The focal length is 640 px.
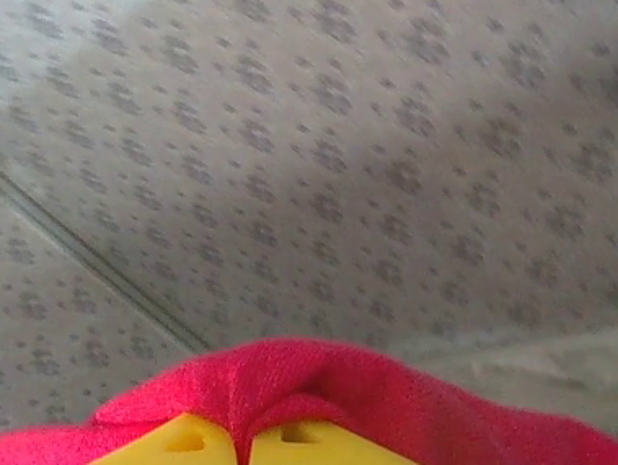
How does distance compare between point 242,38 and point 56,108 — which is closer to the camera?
point 242,38

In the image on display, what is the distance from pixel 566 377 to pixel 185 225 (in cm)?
52.2

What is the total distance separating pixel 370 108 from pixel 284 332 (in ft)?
1.59

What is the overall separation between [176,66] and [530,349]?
0.56 meters

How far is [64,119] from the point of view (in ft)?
2.65

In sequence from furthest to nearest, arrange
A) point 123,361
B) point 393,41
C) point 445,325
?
point 123,361 → point 445,325 → point 393,41

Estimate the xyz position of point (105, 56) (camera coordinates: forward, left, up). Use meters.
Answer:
(0.707, 0.236, 0.204)

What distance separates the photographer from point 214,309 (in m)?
1.05

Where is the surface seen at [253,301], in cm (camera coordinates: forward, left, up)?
(100.0, 8.8, -10.6)

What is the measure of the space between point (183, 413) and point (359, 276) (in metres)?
0.79

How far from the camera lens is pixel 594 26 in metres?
0.54

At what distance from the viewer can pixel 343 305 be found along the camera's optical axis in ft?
3.07

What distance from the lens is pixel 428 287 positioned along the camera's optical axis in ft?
2.79

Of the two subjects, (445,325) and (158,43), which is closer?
(158,43)

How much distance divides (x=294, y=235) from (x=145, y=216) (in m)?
0.23

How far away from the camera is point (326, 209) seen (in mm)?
797

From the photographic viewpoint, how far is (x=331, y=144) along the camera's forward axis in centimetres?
71.5

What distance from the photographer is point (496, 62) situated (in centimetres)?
58.9

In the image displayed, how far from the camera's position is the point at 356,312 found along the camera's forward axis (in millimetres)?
941

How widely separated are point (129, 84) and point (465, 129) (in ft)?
1.25

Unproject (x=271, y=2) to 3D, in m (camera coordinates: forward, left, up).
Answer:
(0.601, 0.036, 0.221)

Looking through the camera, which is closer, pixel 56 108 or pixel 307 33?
pixel 307 33

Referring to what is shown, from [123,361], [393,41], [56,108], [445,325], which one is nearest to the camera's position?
[393,41]
